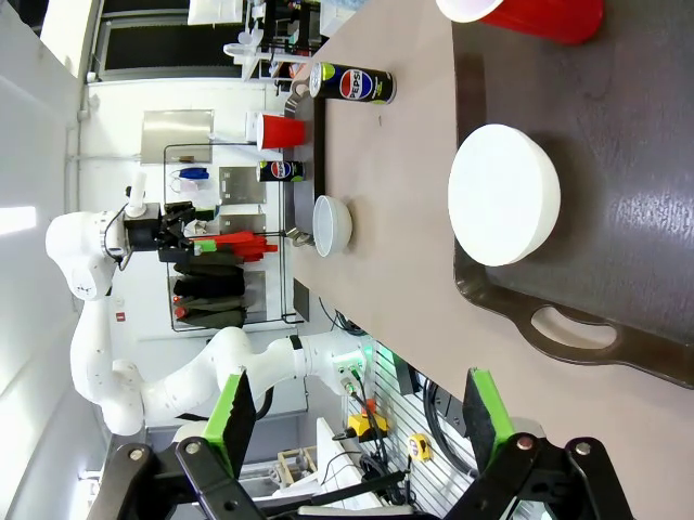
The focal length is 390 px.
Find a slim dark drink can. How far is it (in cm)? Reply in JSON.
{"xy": [336, 81], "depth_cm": 48.5}
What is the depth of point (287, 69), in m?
3.24
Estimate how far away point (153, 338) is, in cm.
396.2
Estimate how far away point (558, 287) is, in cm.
29.7
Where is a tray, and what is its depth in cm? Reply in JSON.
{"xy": [605, 103], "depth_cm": 23.0}
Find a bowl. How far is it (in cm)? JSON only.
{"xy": [331, 216], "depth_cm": 72.0}
